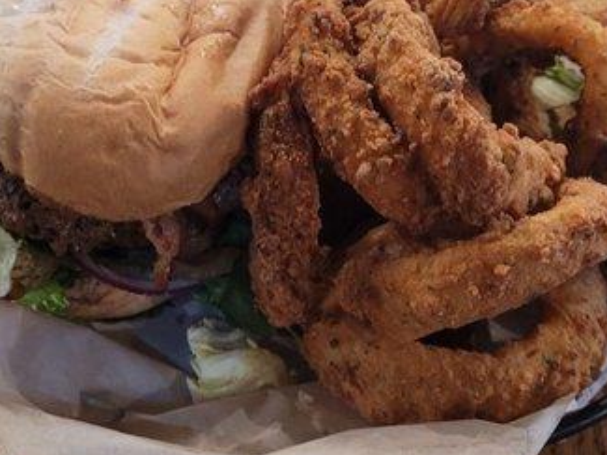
(1) distance camera the pile of onion rings
Solution: 48.0 centimetres
(2) Please determine how far apart the pile of onion rings at (460, 174) and pixel (84, 40) are.
Solution: 11.8 centimetres
(3) Find the depth of the toasted bun at (118, 53).
Solution: 50.7 centimetres
(4) Checking: how far is the shredded lettuce at (230, 362) from my camera right now?
Solution: 53.8 centimetres
(5) I want to know how far the onion ring at (467, 373) is from the camera.
Solution: 49.3 centimetres
(6) Along the viewing direction, how far away is the wire basket?
Solution: 49.9 centimetres
